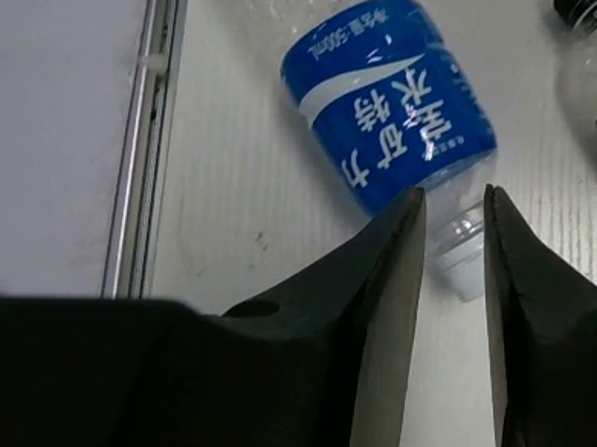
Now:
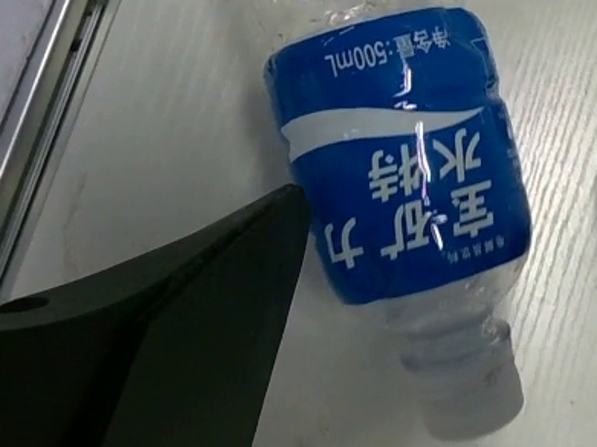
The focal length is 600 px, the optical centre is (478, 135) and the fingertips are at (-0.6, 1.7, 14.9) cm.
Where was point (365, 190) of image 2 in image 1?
[356, 128]
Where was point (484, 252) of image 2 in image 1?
[449, 148]
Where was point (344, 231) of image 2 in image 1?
[352, 160]
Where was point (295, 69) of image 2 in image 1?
[293, 63]
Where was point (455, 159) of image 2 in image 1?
[410, 90]
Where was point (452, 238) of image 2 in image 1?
[422, 143]
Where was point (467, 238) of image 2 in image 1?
[433, 141]
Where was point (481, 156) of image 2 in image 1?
[431, 84]
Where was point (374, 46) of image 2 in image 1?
[337, 32]
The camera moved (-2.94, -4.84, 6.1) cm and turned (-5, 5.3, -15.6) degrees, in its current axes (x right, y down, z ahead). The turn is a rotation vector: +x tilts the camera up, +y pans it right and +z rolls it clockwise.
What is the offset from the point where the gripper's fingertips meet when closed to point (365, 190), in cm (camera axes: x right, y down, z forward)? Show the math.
Same point in image 1: (356, 128)
Lens distortion: small
Corrected for the turn = (356, 128) rotated by (5, -5.3, 15.6) degrees = (310, 34)
Parallax in y = 34 - 190 = -156 px
Pixels from centre = 34 - 135 = -101 px
Depth = (focal length * move down - pixels from centre * move ahead) / parallax = (600 * (-4.84) - (-101) * 6.1) / (-156) = (-2904 - (-616.1)) / (-156) = -2287.9 / (-156) = 14.7 cm
Right of the camera = (x - centre x) * depth / focal length = (365 - 478) * 14.7 / 600 = -2.8 cm
Down from the camera = (y - centre y) * depth / focal length = (190 - 135) * 14.7 / 600 = 1.3 cm
From the fingertips = (right, down, depth) - fingertips = (-2.8, 1.3, 14.7) - (-0.6, 1.7, 14.9) = (-2.2, -0.4, -0.2) cm
If I closed now, would that point be between the fingertips? maybe
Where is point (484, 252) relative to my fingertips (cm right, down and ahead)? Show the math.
Same point in image 1: (449, 148)
Lens distortion: small
Corrected for the turn = (449, 148) rotated by (5, -5.3, 15.6) degrees = (398, 80)
Parallax in y = 80 - 252 = -172 px
Pixels from centre = 80 - 135 = -55 px
Depth = (focal length * move down - pixels from centre * move ahead) / parallax = (600 * (-4.84) - (-55) * 6.1) / (-172) = (-2904 - (-335.5)) / (-172) = -2568.5 / (-172) = 14.9 cm
Right of the camera = (x - centre x) * depth / focal length = (484 - 478) * 14.9 / 600 = 0.1 cm
Down from the camera = (y - centre y) * depth / focal length = (252 - 135) * 14.9 / 600 = 2.9 cm
From the fingertips = (right, down, depth) - fingertips = (0.1, 2.9, 14.9) - (-0.6, 1.7, 14.9) = (0.7, 1.2, 0.0) cm
If I closed now, would that point be between the fingertips? yes
